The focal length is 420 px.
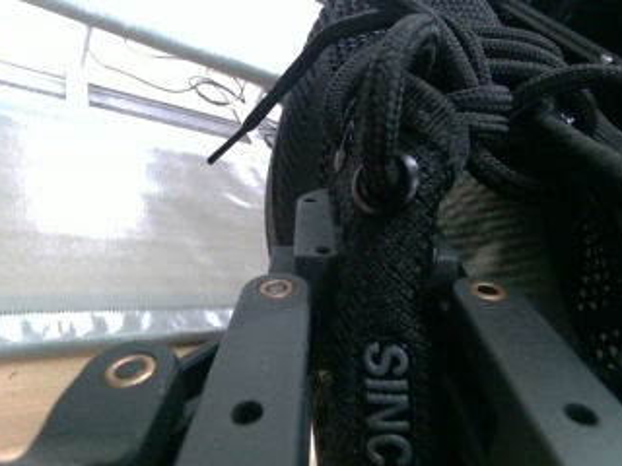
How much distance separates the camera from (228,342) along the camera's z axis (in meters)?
0.065

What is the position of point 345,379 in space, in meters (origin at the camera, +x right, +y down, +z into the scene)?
(0.006, 0.026, 0.075)

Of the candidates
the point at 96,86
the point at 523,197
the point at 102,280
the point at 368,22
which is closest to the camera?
the point at 523,197

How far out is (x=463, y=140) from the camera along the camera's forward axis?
8.3 centimetres

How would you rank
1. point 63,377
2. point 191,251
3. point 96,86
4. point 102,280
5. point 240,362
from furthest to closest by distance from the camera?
point 96,86
point 191,251
point 102,280
point 63,377
point 240,362

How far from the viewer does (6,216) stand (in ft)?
1.001

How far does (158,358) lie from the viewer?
65mm

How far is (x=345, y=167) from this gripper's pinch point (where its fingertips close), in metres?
0.024

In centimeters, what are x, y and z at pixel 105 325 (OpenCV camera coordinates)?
(-13.3, 6.0, 28.0)

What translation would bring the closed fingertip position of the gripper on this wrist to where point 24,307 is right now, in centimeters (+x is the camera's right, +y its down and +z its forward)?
(-19.0, 4.4, 15.3)

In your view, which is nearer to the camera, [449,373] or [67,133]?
[449,373]

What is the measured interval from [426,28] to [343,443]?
3.19 inches

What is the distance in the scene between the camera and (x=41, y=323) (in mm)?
262

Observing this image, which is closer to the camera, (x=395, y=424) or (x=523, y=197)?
(x=395, y=424)

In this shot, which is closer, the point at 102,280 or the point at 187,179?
the point at 102,280

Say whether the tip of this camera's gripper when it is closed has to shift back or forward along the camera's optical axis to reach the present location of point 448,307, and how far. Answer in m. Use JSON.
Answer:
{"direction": "back", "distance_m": 0.033}

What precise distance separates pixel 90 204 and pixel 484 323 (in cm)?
35.3

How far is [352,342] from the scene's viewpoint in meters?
0.076

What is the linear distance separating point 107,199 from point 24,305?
4.89 inches

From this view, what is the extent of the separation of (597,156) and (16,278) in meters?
0.315

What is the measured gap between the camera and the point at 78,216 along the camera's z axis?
1.101 feet

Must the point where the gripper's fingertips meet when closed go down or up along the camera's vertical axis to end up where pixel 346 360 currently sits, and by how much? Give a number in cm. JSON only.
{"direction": "down", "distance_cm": 2.1}

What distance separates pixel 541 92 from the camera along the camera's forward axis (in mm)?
85

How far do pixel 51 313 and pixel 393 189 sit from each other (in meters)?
0.267

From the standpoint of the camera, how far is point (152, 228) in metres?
0.365

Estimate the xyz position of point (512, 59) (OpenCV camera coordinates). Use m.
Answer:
(0.048, -0.042, 0.098)

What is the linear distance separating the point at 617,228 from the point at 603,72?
32mm
